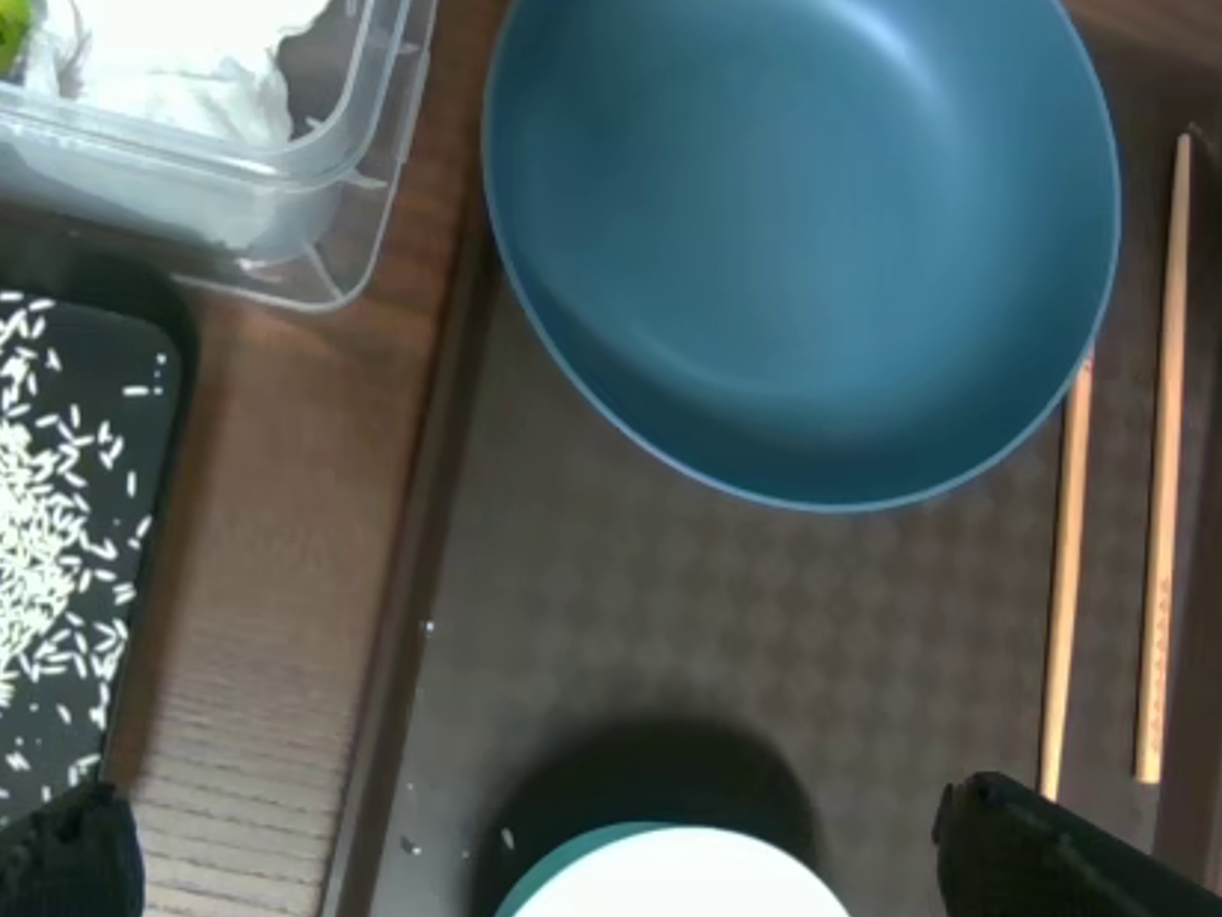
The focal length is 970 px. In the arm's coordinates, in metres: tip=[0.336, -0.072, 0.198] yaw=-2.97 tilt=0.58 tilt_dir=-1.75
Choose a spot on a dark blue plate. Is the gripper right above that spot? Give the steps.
Dark blue plate: at (805, 155)
Where the gripper would land: (379, 650)
Gap right in the image ≈ 0.140 m
Gap up in the image ≈ 0.169 m
Image right, in the arm's axes = (cos(yaw), sin(yaw)) = (cos(-2.97), sin(-2.97)) = (-0.985, -0.171)
Image up, in the arm's axes = (-sin(yaw), cos(yaw)) = (0.171, -0.985)
Move = gap right · image right + gap up · image up = 0.140 · (-0.985, -0.171) + 0.169 · (0.171, -0.985) = (-0.109, -0.190) m
Target = tip + move = (0.336, -0.072) + (-0.109, -0.190) = (0.227, -0.262) m
Length of the move = √((-0.109)² + (-0.190)²) = 0.219 m
Lined up (within 0.02 m)? 0.219 ≥ 0.02, so no
